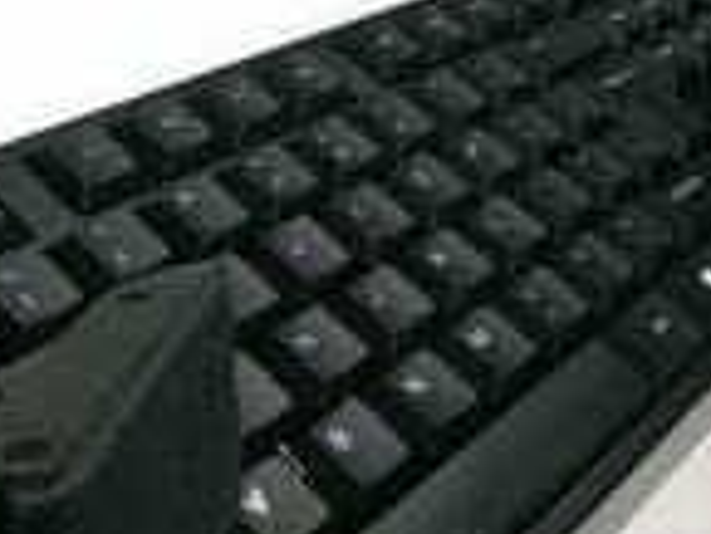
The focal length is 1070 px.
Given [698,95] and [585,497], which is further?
[698,95]

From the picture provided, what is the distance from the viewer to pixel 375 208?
22.0cm

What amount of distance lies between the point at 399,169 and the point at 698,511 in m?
0.095

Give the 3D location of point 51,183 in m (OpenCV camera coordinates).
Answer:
(-0.056, -0.016, 0.207)

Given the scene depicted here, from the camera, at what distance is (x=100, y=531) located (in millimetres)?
70

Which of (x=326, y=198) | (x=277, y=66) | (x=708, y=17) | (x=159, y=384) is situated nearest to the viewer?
(x=159, y=384)

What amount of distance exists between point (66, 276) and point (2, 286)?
0.038 feet

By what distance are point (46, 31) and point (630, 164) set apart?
0.148m

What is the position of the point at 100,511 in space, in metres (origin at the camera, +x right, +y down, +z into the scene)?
(-0.016, 0.015, 0.070)

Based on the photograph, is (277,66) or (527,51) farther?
(527,51)

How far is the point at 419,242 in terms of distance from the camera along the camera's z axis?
217 millimetres

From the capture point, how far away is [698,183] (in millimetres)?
256

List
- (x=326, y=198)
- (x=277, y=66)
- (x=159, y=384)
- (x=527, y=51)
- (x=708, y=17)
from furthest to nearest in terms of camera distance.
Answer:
(x=708, y=17), (x=527, y=51), (x=277, y=66), (x=326, y=198), (x=159, y=384)

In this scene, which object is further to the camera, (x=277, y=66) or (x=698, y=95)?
(x=698, y=95)

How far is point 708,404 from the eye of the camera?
23.1 cm

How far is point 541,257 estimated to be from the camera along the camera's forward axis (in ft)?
0.745

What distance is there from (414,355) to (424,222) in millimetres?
39

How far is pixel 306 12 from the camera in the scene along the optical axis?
308mm

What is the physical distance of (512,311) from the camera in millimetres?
213

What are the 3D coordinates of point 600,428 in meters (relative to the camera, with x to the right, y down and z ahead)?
(0.047, 0.030, 0.196)

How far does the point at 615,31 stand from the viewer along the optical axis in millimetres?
298

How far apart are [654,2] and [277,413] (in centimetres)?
20.3

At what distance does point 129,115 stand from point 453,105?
0.075 metres
